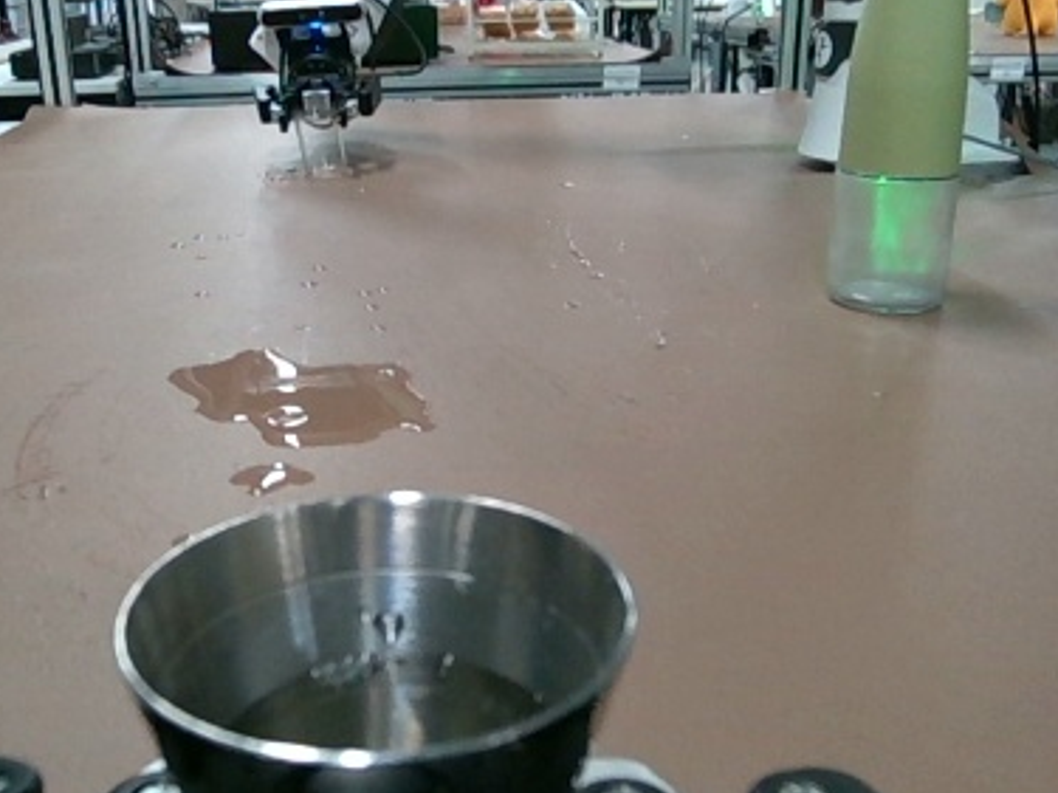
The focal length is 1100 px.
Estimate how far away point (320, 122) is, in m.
1.198
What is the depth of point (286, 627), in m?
0.138
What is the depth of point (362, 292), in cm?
73.0
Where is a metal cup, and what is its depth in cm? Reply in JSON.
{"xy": [368, 678], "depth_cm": 14.0}
